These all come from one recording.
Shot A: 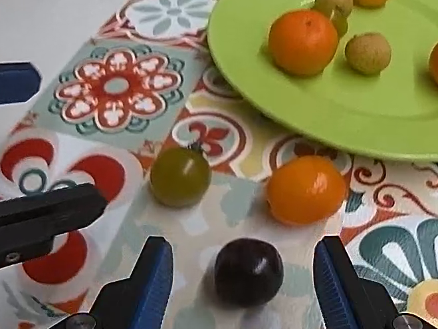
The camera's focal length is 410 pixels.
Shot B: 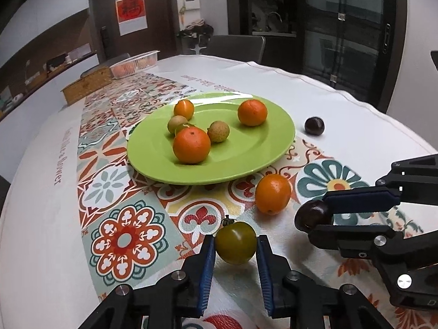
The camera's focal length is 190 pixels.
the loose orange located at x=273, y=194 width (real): 0.029 m
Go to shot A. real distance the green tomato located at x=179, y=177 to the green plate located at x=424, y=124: 0.131 m
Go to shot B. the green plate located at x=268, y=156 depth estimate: 0.186 m
